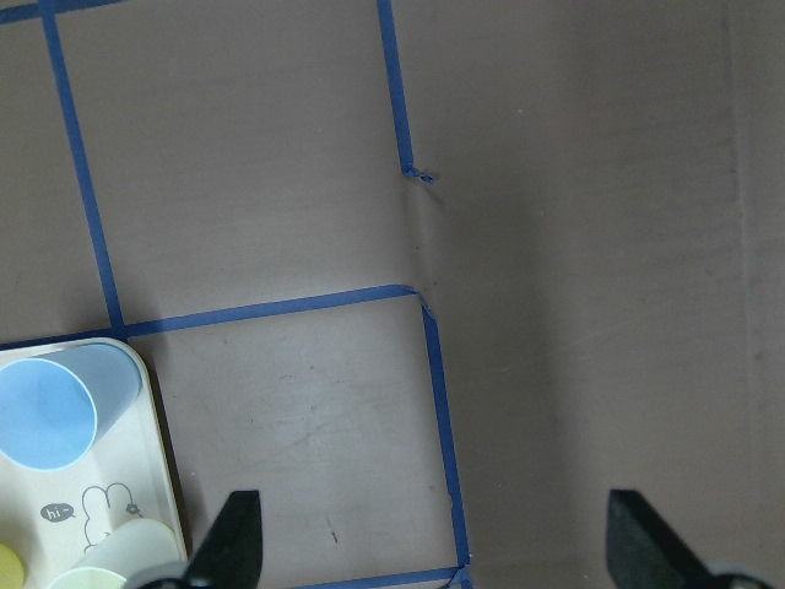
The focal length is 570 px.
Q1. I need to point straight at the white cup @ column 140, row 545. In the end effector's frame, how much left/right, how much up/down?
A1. Left by 21 centimetres, then down by 16 centimetres.

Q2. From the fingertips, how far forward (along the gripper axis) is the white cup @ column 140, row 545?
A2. About 25 centimetres.

